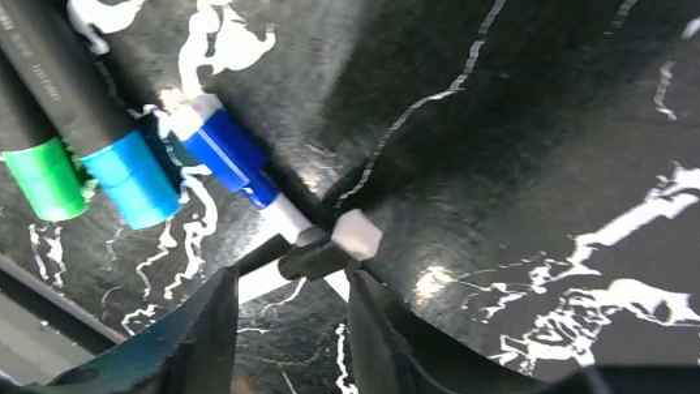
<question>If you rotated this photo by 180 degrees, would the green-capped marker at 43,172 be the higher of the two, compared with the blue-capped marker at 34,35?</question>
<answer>Yes</answer>
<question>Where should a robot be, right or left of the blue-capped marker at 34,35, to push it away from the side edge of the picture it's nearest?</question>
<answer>Left</answer>
